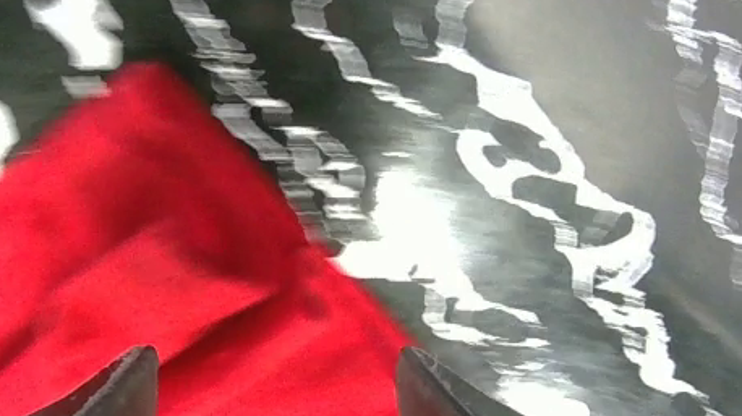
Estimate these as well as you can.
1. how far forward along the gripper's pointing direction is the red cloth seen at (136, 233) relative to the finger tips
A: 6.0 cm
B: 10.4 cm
A
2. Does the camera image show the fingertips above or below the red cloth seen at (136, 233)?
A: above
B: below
B
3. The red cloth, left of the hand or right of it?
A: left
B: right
A
